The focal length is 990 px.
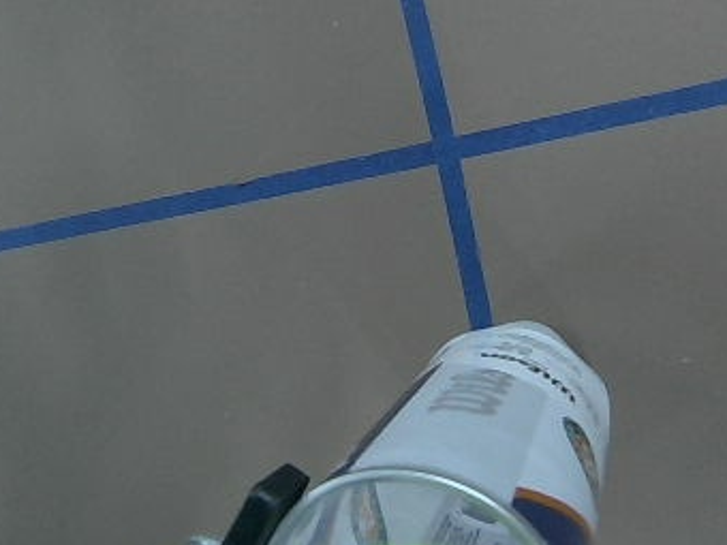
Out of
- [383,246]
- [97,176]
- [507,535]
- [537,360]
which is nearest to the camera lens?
[507,535]

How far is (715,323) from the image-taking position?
0.400m

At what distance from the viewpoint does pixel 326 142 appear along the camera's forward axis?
0.432 m

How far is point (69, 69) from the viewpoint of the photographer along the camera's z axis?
0.460 meters

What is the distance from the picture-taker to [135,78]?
0.451m

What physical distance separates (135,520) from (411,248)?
0.191 metres

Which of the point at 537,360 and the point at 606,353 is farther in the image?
the point at 606,353

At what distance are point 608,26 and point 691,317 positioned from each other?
0.121 meters

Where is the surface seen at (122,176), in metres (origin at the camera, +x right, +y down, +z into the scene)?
(-0.114, -0.045, 0.460)

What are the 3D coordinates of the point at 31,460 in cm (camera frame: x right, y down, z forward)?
(-16.5, 9.3, 49.4)

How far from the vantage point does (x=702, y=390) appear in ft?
1.328

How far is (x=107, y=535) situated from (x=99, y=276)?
12.6cm

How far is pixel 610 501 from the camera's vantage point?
1.384ft

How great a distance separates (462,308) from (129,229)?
161mm

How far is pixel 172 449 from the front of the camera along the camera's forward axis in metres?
0.472

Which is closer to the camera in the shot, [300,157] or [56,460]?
[300,157]

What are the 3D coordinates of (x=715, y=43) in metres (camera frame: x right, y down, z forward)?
(0.137, -0.089, 0.384)

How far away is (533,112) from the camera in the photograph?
1.333ft

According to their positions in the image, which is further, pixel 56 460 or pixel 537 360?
pixel 56 460

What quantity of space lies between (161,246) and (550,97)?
190 millimetres

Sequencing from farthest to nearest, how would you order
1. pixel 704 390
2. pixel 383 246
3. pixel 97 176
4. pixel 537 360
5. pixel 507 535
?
pixel 97 176
pixel 383 246
pixel 704 390
pixel 537 360
pixel 507 535

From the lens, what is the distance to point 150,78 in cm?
44.9

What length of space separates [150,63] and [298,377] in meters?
0.160
